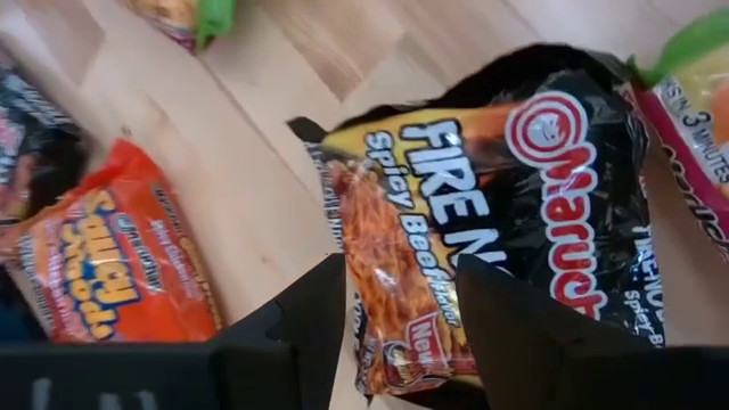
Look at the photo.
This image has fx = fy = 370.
Relative to where the hand is now, is the orange Saucy Noodle packet at (105, 263) left or right?
A: left
B: right
A: left

Robot self-check: advance 50 mm in gripper direction; still short of the orange Saucy Noodle packet at (105, 263)?
A: Yes
B: No
A: Yes

